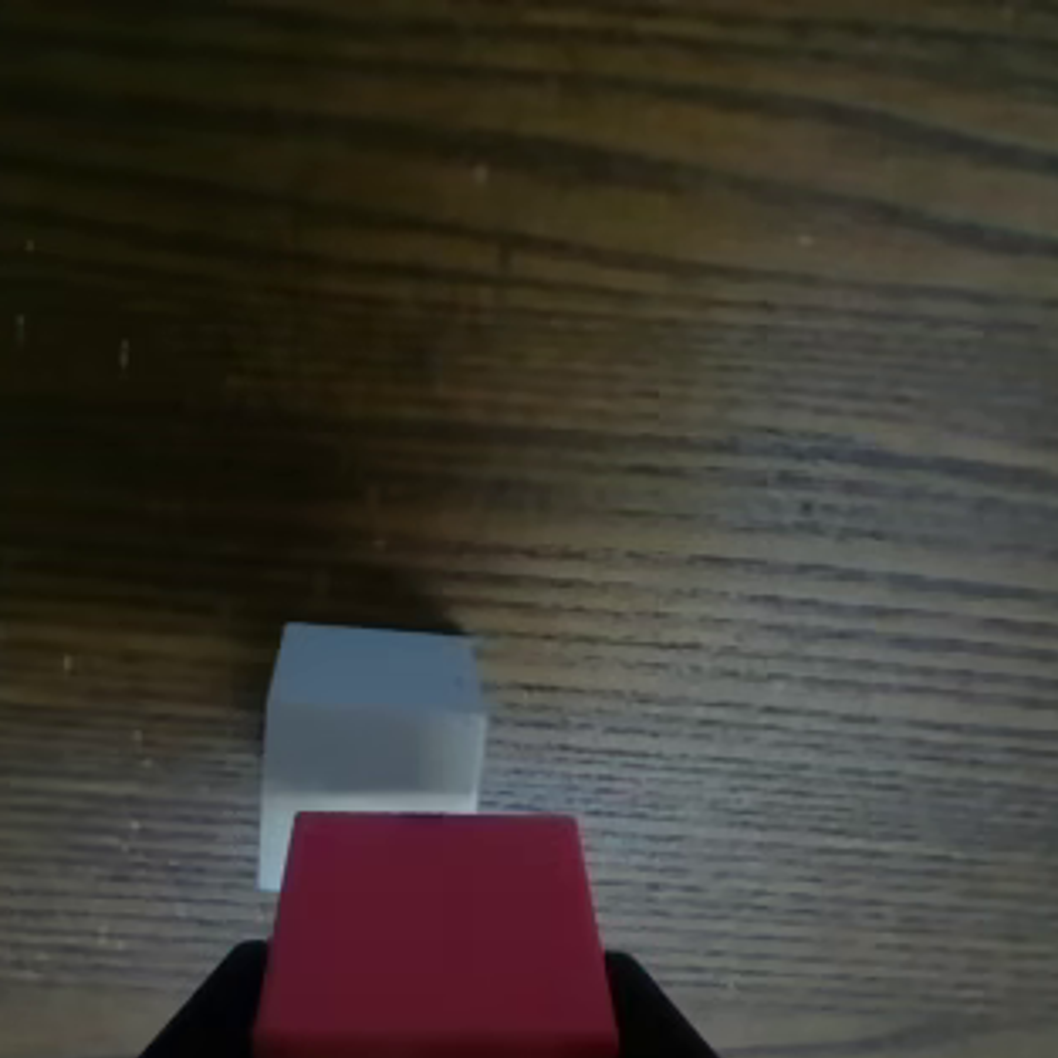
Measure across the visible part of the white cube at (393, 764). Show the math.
Real size ≈ 2.6 cm
Opposite edges: (261, 755), (481, 770)
Apparent size = sqrt((481 - 261)^2 + (770 - 755)^2) = 221 px
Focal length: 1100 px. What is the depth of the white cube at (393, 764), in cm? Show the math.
Depth = focal length * real size / apparent size = 1100 * 2.6 / 221 = 12.9 cm
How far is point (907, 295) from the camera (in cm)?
13.9
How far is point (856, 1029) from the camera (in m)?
0.175
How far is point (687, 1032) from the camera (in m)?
0.079
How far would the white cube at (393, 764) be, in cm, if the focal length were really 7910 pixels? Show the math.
Depth = focal length * real size / apparent size = 7910 * 2.6 / 221 = 93.1 cm
